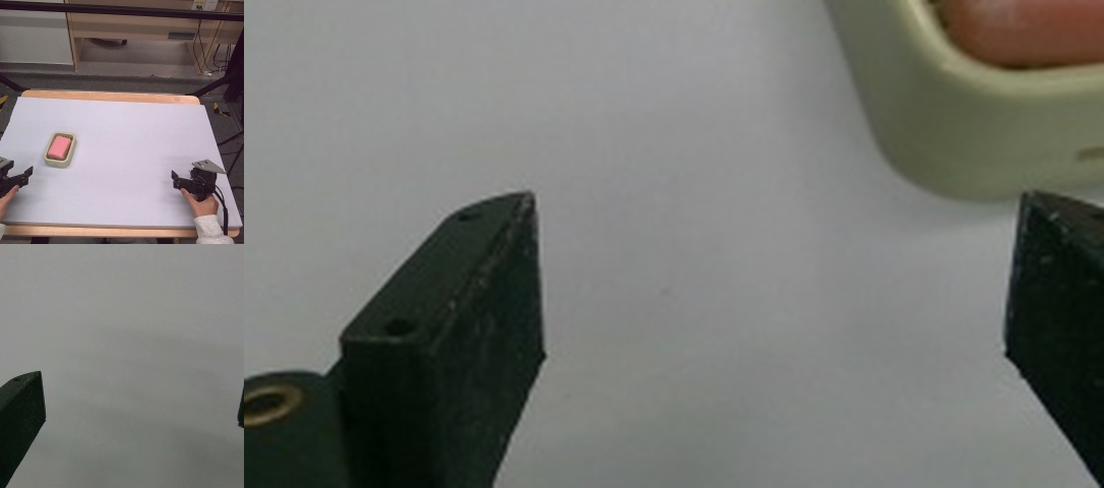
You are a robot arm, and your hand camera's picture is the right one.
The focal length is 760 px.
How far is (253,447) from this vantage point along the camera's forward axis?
0.061m

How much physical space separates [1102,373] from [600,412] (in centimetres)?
8.9

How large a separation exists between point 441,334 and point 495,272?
1.4cm

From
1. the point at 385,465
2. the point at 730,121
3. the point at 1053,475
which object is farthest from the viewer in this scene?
the point at 730,121

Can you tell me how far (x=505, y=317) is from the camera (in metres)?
0.086

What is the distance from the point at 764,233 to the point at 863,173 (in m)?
0.029

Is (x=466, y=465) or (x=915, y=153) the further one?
(x=915, y=153)

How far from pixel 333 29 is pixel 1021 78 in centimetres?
17.2

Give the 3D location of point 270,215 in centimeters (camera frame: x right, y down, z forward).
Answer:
(-9.0, -0.6, 17.0)

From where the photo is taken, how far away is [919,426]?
0.464 feet

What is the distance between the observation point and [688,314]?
155 mm

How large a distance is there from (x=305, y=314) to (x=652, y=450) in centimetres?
7.7

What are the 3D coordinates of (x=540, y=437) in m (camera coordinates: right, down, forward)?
(-0.024, 0.035, 0.143)

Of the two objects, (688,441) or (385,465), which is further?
(688,441)

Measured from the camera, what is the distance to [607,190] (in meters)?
0.172

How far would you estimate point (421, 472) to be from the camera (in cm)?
7.0

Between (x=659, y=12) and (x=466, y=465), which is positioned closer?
(x=466, y=465)

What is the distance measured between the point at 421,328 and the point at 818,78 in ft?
0.472

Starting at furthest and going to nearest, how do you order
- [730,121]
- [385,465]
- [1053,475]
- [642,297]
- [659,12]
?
1. [659,12]
2. [730,121]
3. [642,297]
4. [1053,475]
5. [385,465]

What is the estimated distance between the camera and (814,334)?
0.152 metres

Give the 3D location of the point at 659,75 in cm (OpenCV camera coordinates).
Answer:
(-0.3, -4.3, 19.2)

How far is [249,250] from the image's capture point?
16.6 centimetres

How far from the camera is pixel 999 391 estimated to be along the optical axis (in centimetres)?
14.5
